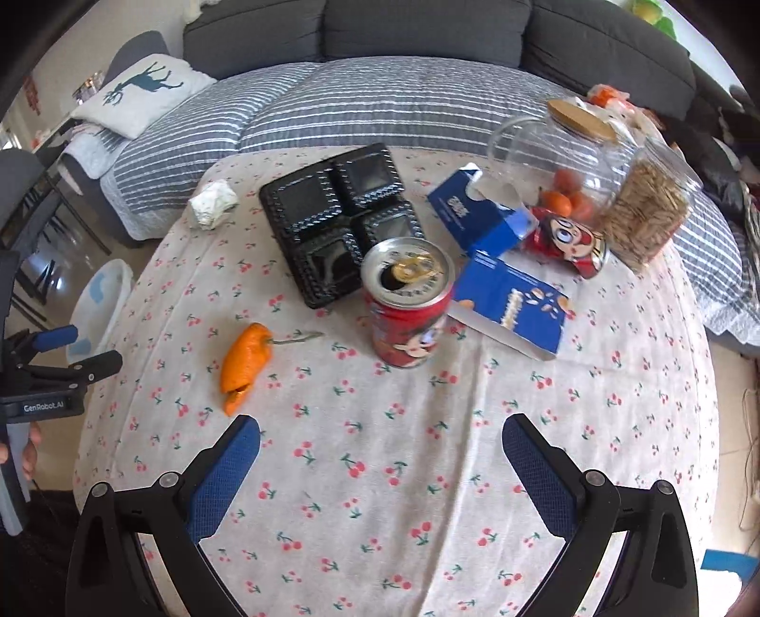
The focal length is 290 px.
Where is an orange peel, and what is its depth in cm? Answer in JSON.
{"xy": [245, 363], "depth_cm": 20.2}
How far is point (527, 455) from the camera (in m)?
0.083
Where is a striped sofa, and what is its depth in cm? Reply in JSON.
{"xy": [380, 109], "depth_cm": 33.9}
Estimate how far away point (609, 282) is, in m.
0.243
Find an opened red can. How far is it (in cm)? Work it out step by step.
Location: (409, 304)
Endpoints: (370, 308), (451, 294)
Apparent size = sqrt((451 - 370)^2 + (308 - 294)^2) = 82 px
Actual size ≈ 4.3 cm
Depth = focal length * actual size / apparent size = 290 * 4.3 / 82 = 15.2 cm
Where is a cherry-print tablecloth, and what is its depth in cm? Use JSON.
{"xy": [380, 475], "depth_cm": 18.2}
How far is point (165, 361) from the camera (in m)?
0.226
